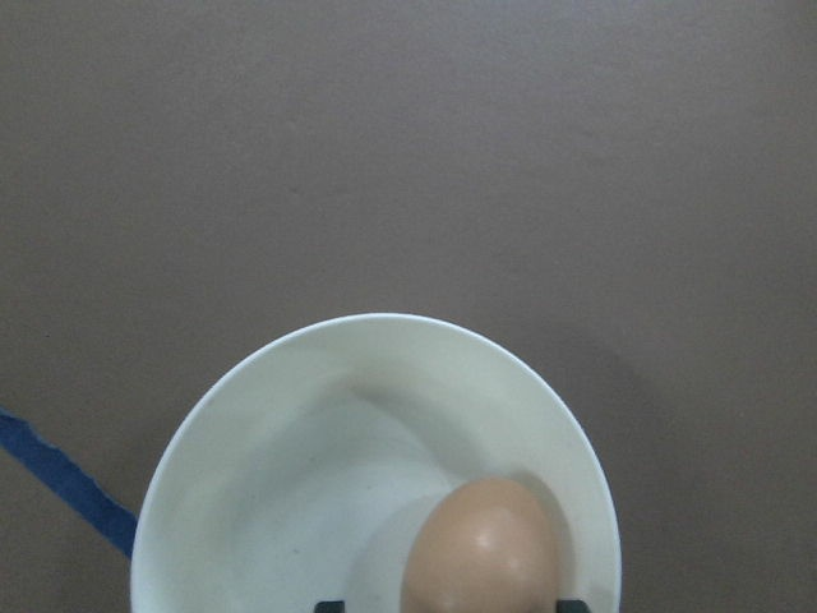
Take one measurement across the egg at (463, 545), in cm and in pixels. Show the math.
Real size ≈ 4.0 cm
Edge pixels: (414, 545), (555, 545)
Size in the image = 555 − 414 = 141 px
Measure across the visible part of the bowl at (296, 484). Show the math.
Real size ≈ 11.6 cm
Edge pixels: (160, 463), (599, 463)
Size in the image = 599 − 160 = 439 px
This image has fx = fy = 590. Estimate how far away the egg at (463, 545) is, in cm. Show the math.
Depth = focal length × real size ÷ size in the image = 590 × 4.0 ÷ 141 = 16.7 cm
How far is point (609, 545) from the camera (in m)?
0.165
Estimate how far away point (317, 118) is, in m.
0.226
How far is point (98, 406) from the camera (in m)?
0.185
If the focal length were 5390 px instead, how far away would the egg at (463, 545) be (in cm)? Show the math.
Depth = focal length × real size ÷ size in the image = 5390 × 4.0 ÷ 141 = 152.9 cm
